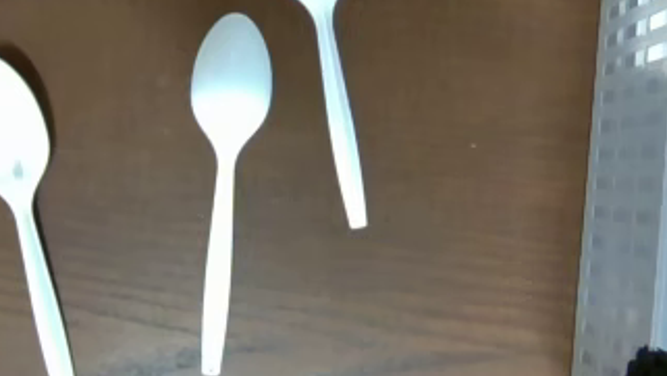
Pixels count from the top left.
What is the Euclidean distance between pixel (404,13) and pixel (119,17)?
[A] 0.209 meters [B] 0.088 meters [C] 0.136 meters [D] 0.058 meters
[C]
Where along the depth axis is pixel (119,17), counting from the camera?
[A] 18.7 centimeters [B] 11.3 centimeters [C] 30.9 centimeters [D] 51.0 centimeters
[C]
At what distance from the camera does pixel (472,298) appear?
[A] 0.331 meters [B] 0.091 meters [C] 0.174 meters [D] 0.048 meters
[A]
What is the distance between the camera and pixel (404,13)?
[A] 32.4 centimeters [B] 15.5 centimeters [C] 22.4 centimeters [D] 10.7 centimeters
[A]
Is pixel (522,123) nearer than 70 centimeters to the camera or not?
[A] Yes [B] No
[A]
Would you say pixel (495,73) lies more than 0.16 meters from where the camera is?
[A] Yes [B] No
[A]
